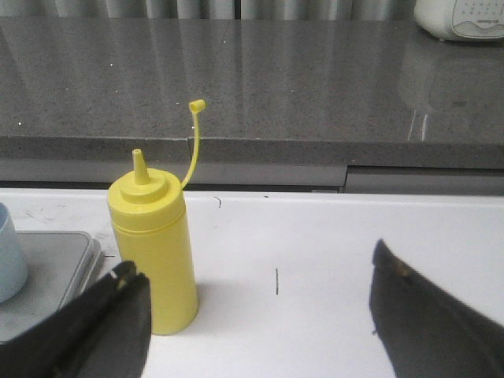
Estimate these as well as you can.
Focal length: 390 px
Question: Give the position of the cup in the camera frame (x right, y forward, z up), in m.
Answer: [-0.220, 0.365, -0.080]

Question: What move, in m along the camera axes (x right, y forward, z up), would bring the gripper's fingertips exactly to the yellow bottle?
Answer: [-0.084, 0.187, 0.017]

